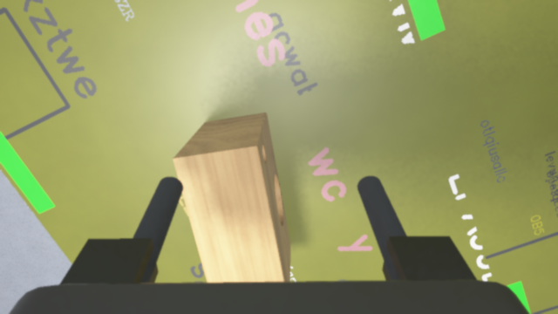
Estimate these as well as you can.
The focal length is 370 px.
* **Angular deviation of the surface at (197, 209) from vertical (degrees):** 90 deg
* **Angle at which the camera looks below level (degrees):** 70 deg
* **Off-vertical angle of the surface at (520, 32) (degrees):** 90 deg
